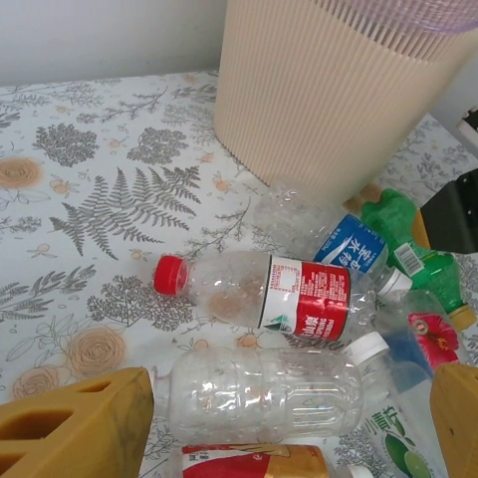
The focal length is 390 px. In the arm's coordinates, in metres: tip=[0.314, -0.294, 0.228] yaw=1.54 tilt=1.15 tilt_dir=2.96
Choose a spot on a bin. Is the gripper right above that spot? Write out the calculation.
Bin: pixel (348, 90)
Spot straight below the gripper: below the image
Gap right in the image ≈ 0.075 m
Gap up in the image ≈ 0.273 m
Image right, in the arm's axes = (cos(yaw), sin(yaw)) = (cos(1.54), sin(1.54)) = (0.031, 1.000)
Image up, in the arm's axes = (-sin(yaw), cos(yaw)) = (-1.000, 0.031)
Move = gap right × image right + gap up × image up = 0.075 × (0.031, 1.000) + 0.273 × (-1.000, 0.031) = (-0.271, 0.083) m
Goal = tip + move = (0.314, -0.294) + (-0.271, 0.083) = (0.043, -0.211) m
Length of the move = √((-0.271)² + 0.083²) = 0.283 m
Lined up (within 0.02 m)? 0.283 ≥ 0.02, so no
